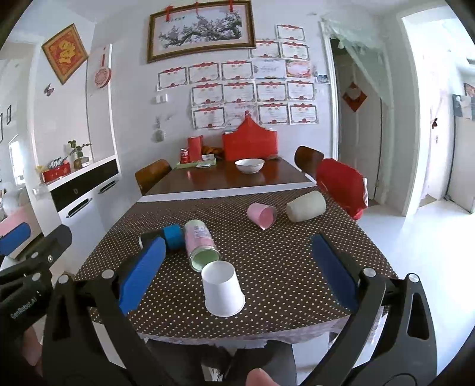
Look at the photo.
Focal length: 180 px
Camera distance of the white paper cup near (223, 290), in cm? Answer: 24.4 centimeters.
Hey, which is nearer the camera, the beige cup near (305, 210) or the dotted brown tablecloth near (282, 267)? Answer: The dotted brown tablecloth.
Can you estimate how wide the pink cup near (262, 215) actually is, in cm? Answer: 8.8 centimeters.
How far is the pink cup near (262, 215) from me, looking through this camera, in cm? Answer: 50.8 centimeters.
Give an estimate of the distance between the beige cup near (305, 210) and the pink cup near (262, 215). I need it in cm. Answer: 12.6 centimeters.
